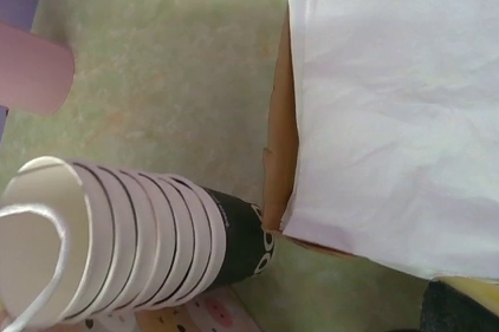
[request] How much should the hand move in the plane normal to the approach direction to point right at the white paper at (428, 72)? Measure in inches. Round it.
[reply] Go 6 inches to the right and 1 inch down.
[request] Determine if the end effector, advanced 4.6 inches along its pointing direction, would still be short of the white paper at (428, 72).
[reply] yep
